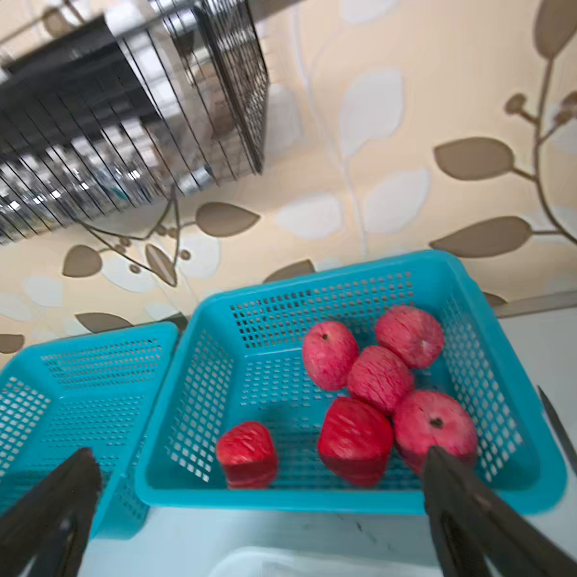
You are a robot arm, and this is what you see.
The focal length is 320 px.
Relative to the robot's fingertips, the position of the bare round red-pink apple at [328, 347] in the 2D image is higher.
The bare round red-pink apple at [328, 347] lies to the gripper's right.
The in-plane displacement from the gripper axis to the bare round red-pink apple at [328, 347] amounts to 3.5 inches right and 5.9 inches down.
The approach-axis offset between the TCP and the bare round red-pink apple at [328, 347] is 10.0 inches.
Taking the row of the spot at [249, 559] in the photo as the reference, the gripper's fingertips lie above it.
